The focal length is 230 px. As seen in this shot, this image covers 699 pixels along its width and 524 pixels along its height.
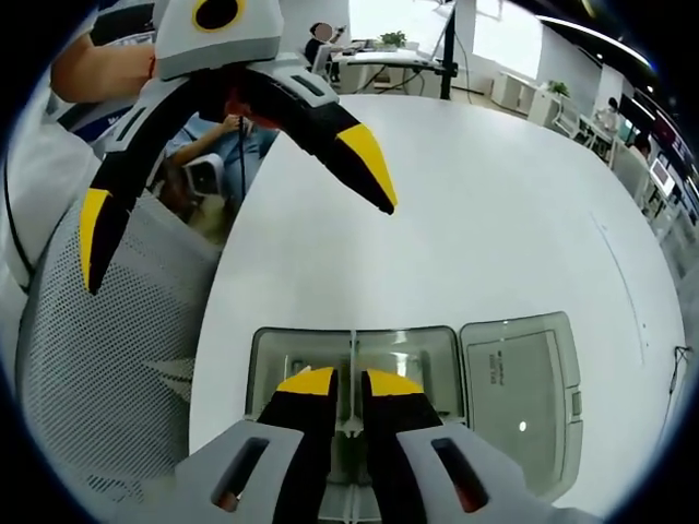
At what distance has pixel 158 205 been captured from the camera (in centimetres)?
15.3

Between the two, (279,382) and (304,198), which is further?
(304,198)

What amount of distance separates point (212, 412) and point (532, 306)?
0.288 m

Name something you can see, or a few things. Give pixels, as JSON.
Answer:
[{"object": "clear divider", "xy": [352, 347]}]

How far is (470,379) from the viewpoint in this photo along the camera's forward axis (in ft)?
0.373

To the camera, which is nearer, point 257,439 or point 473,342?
point 257,439

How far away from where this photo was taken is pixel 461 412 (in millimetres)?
96

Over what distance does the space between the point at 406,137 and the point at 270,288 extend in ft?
1.041

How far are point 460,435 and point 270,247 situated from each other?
0.688ft

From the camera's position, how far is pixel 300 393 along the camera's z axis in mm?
82

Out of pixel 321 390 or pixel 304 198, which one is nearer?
pixel 321 390

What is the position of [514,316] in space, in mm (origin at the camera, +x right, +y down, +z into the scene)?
(143, 43, 161)

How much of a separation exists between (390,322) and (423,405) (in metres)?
0.097

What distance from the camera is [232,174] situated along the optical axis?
2.507 ft

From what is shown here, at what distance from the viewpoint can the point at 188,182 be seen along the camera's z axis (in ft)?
2.968

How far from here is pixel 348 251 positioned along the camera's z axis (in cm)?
20.6

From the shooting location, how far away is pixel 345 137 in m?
0.099

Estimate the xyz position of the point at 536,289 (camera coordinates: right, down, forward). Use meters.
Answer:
(0.183, 0.022, 0.172)
